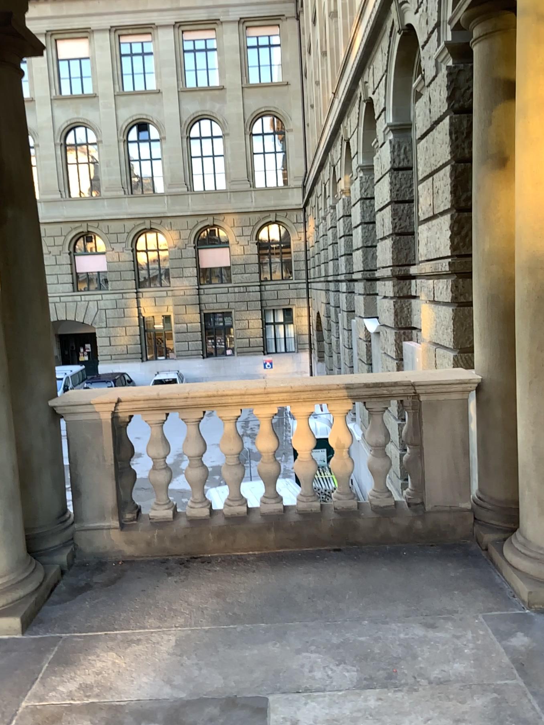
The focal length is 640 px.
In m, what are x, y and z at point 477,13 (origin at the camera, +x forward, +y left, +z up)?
(3.49, -1.14, 1.93)

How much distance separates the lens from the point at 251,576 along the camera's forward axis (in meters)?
3.53

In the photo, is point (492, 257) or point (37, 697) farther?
point (492, 257)

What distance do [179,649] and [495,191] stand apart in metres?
2.77

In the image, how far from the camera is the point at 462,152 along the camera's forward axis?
3.77 meters

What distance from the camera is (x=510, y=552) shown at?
3.27 m

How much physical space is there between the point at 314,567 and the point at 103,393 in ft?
5.13

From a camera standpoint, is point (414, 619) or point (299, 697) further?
point (414, 619)

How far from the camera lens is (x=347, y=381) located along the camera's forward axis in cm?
384

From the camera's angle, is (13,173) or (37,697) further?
(13,173)

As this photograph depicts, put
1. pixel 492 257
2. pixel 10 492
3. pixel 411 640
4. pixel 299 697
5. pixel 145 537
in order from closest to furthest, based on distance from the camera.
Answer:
1. pixel 299 697
2. pixel 411 640
3. pixel 10 492
4. pixel 492 257
5. pixel 145 537

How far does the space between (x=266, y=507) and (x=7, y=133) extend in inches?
105

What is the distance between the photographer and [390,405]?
12.7ft

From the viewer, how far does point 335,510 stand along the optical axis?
3909mm

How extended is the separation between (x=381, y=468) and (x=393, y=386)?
526 millimetres

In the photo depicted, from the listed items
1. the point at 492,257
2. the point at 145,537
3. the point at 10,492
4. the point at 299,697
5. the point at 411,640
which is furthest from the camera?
the point at 145,537

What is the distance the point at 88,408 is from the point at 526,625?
2.50m

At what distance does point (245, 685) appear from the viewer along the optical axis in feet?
8.50

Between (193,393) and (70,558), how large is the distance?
1.22 metres

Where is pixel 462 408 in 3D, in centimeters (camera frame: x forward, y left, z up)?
(376, -111, -27)

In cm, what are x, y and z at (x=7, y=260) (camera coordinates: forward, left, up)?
(355, 147, 57)

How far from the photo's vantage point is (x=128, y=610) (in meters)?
3.23

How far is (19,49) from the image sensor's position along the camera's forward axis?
359 cm
